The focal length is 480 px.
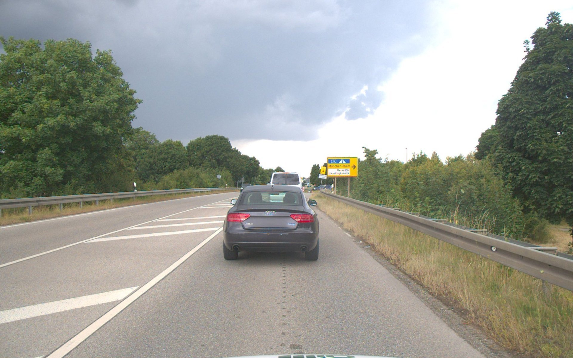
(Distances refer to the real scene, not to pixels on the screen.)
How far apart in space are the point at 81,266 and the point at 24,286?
62.3 inches

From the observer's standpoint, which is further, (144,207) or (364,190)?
(364,190)

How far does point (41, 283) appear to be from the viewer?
22.8 feet

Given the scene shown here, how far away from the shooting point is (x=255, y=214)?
27.2ft

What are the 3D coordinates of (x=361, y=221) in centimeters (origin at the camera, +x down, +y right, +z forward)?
(134, 220, 1499)

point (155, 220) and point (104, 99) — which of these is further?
point (104, 99)

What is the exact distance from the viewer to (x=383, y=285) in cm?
713

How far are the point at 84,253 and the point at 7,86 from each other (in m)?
23.3

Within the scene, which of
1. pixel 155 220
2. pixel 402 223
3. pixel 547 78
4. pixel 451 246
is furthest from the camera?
pixel 155 220

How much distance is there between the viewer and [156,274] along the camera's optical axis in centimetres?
771

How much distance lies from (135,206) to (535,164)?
2032 cm

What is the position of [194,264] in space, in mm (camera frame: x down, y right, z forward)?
(1507, -1722, 8611)

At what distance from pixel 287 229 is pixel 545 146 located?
10.1m

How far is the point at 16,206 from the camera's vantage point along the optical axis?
16965 mm

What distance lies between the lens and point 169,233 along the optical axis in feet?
45.0

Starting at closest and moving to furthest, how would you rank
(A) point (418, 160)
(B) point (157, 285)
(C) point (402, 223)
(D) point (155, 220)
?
(B) point (157, 285)
(C) point (402, 223)
(D) point (155, 220)
(A) point (418, 160)

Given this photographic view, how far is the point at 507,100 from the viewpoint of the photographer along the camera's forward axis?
667 inches

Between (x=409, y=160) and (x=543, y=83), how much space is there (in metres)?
41.1

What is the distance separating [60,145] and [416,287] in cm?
2500

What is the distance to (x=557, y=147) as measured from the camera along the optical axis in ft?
47.0

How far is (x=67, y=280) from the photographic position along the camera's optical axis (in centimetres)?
722

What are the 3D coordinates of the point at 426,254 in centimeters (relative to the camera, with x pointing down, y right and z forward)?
(133, 239, 853)

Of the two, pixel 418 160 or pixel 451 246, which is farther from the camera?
pixel 418 160
